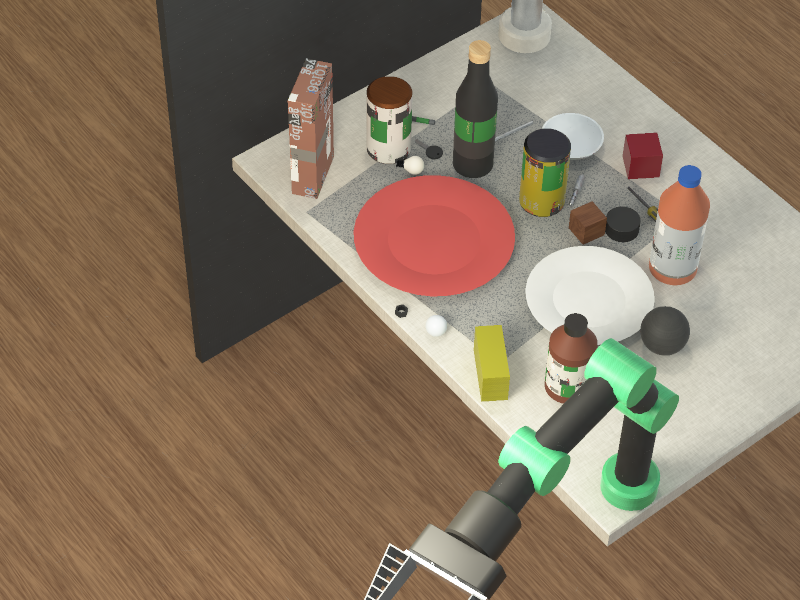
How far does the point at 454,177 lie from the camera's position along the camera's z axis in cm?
282.8

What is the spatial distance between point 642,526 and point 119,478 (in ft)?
2.871

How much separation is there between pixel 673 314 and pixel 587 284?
0.519 ft

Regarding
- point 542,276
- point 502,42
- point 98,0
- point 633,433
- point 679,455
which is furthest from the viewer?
point 98,0

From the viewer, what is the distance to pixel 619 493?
2438mm

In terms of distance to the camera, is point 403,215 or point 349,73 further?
point 349,73

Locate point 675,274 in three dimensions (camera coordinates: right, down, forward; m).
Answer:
(0.383, -0.035, 2.684)

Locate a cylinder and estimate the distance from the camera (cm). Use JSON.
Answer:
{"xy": [622, 224], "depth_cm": 274.3}

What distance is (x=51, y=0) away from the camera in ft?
13.106

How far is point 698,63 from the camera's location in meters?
3.898

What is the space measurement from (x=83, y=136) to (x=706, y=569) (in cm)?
147.4

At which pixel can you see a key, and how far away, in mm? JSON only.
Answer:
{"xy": [431, 150], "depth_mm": 2857}

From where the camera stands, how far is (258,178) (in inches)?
111.12

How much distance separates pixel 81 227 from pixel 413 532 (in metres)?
0.906

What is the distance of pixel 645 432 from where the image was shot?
2352 mm

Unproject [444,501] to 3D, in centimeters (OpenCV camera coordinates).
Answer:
(7.4, 33.5, 321.8)

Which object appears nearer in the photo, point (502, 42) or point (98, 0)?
point (502, 42)

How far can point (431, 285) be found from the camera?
8.795 ft

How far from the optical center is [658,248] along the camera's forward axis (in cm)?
266.6
